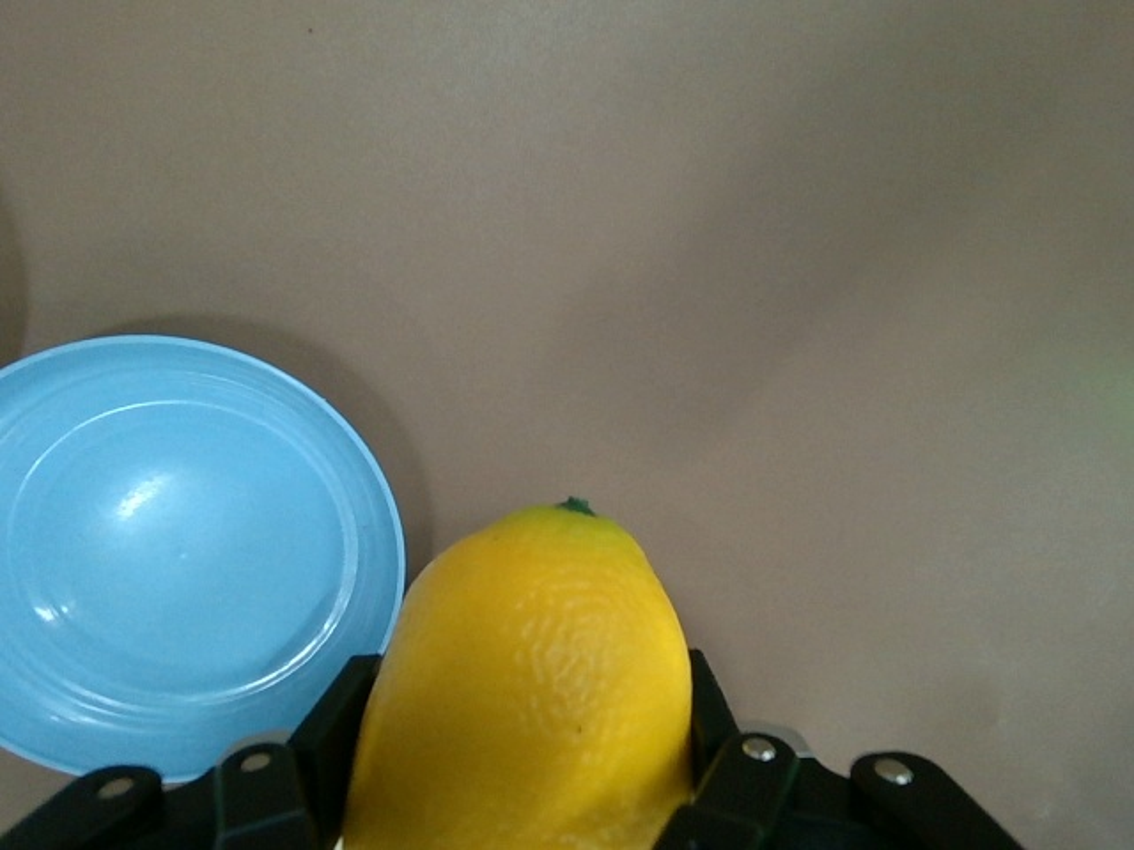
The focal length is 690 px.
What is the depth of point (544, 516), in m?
0.157
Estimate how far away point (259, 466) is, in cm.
29.8
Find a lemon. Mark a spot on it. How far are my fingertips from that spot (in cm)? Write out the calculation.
Where the fingertips would meet: at (526, 677), depth ≈ 16.4 cm
Lemon: at (525, 725), depth ≈ 11.9 cm
Ahead = object depth - fingertip depth = 11.9 - 16.4 = -4.5 cm
Right of the fingertips ≈ 0.3 cm
Down from the fingertips ≈ -0.8 cm
Straight-line distance = √(ahead² + right² + down²) = √((-4.5)² + 0.3² + (-0.8)²) = 4.6 cm
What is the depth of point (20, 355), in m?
0.280
